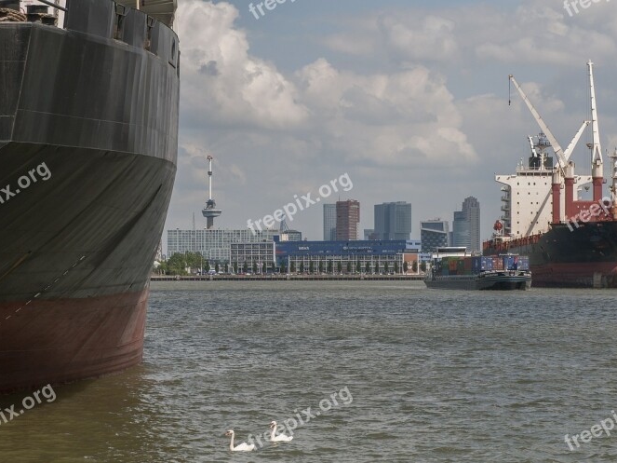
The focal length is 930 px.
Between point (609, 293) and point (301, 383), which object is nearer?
point (301, 383)

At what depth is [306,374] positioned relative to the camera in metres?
24.1

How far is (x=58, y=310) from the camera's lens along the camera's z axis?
1643 centimetres

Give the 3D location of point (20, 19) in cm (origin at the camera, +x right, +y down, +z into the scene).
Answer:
(-442, -326, 1428)

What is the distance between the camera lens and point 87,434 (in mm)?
15556

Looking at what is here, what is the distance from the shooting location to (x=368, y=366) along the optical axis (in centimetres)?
2584

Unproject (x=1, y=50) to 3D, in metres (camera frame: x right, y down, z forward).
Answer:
(-4.53, -2.66, 13.72)

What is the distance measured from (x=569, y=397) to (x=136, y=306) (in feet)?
32.1

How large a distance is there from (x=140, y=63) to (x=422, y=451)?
8.29 meters

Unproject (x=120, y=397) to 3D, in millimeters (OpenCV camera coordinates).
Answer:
(-3787, 3337, 18698)

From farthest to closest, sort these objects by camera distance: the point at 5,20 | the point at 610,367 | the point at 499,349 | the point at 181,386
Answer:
the point at 499,349 > the point at 610,367 > the point at 181,386 > the point at 5,20

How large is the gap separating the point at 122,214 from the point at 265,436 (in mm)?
4985

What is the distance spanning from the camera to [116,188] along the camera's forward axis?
16505 millimetres

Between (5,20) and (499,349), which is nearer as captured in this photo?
(5,20)

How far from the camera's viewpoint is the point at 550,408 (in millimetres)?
18743

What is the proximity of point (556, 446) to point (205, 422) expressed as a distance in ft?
20.4

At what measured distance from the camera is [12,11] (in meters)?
14.3

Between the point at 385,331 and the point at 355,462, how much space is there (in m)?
26.0

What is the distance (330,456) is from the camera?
1449 centimetres

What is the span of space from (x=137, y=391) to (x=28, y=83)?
26.8 feet

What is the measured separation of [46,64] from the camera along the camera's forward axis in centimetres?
1418

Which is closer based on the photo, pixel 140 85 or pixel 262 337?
pixel 140 85

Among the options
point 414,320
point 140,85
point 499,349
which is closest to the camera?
point 140,85
